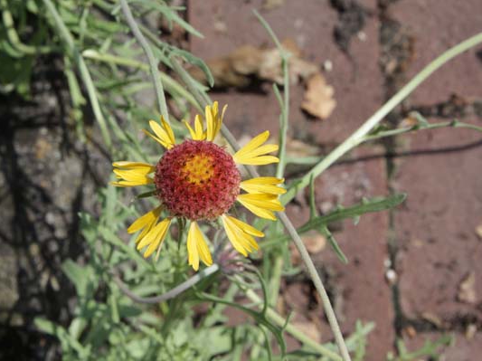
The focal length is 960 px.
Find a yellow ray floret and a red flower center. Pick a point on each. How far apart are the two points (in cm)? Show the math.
Yellow ray floret: pixel (197, 247), depth: about 27.5 cm
Red flower center: pixel (197, 180), depth: about 27.3 cm
Difference across the image: about 1.9 cm
Depth difference = 27.5 - 27.3 = 0.2 cm
Total distance = sqrt(difference across the image^2 + depth difference^2) = sqrt(1.9^2 + 0.2^2) = 1.9 cm
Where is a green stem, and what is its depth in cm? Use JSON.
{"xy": [281, 101], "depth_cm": 31.0}
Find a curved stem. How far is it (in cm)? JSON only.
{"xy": [142, 67], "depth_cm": 35.0}
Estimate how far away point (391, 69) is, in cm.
42.5
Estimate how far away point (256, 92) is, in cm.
42.3
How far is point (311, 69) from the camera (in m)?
0.421
